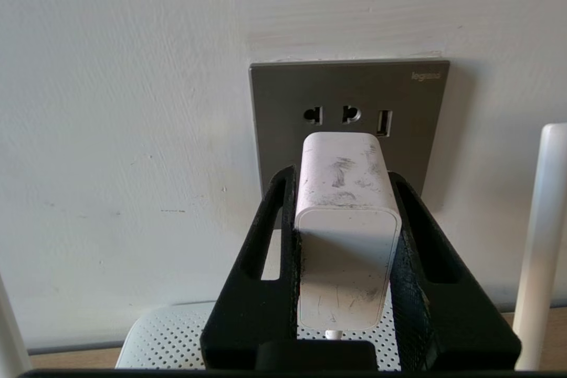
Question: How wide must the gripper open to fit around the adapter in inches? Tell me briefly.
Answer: About 1.1in.

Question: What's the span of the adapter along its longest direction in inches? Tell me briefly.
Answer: Looks like 2.7in.

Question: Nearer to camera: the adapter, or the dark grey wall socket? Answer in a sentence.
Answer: It's the adapter.

